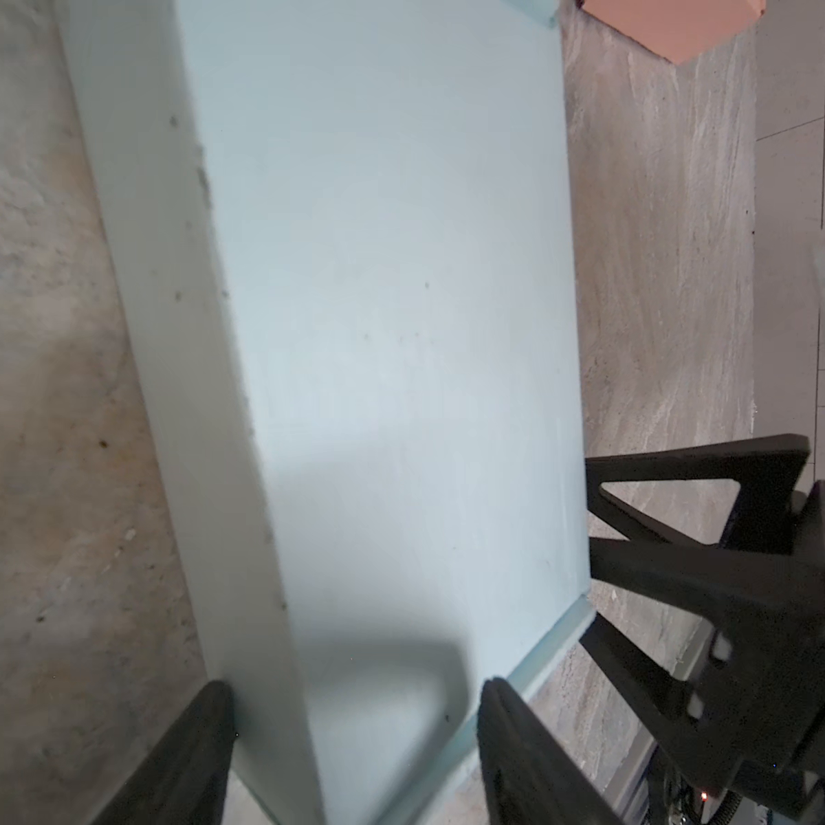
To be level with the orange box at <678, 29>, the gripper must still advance 248mm.
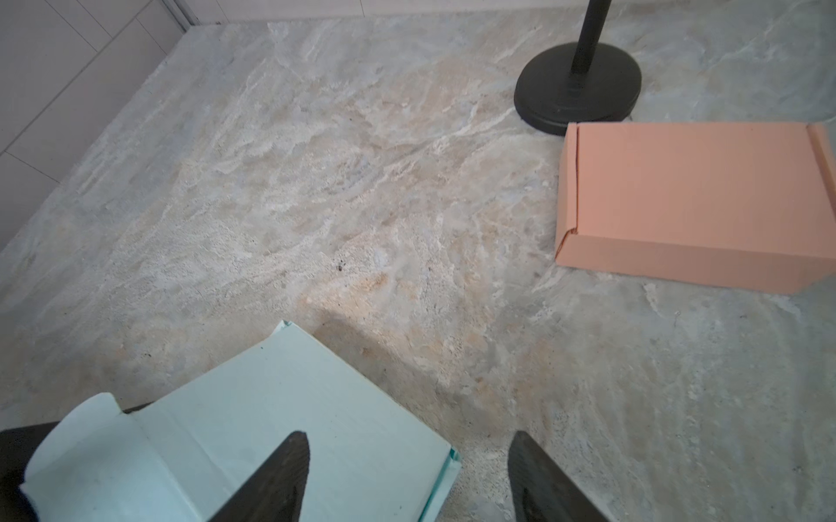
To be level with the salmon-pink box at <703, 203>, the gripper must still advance 133mm.
